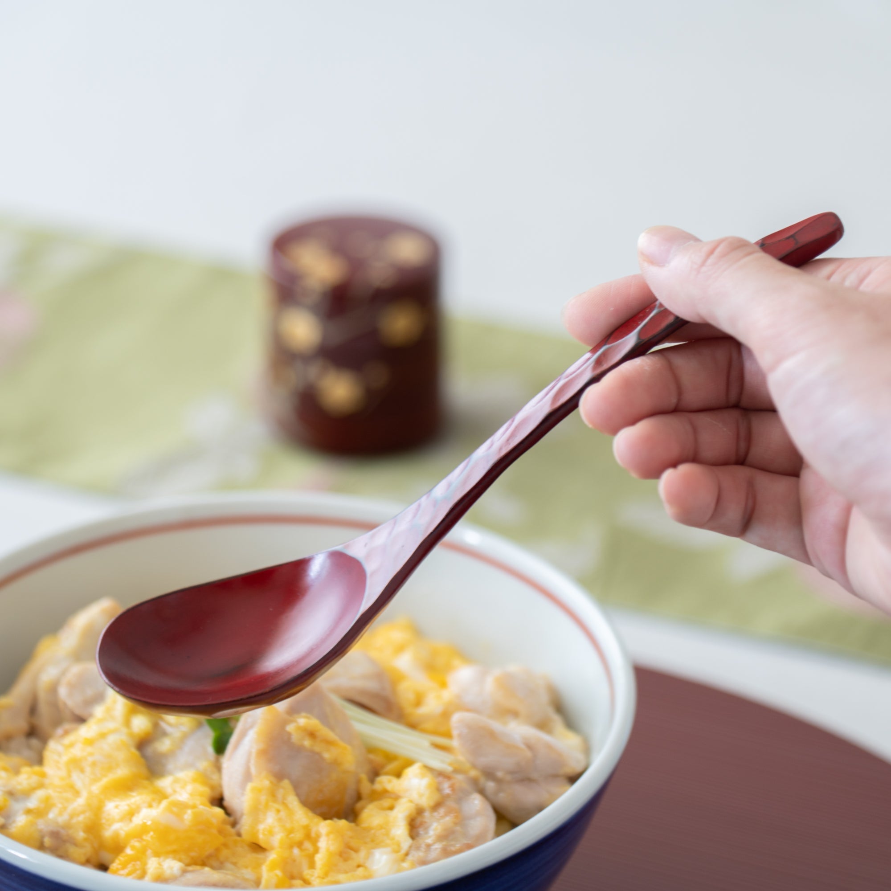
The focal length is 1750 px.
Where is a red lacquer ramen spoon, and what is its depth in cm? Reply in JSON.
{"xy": [359, 572], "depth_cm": 36.7}
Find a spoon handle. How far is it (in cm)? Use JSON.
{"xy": [539, 419], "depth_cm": 34.5}
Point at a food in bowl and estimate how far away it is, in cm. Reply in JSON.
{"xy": [280, 768], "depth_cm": 35.3}
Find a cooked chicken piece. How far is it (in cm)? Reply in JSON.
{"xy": [297, 753], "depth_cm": 35.5}
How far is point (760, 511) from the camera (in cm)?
38.1
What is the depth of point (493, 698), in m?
0.38
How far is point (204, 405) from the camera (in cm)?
71.5
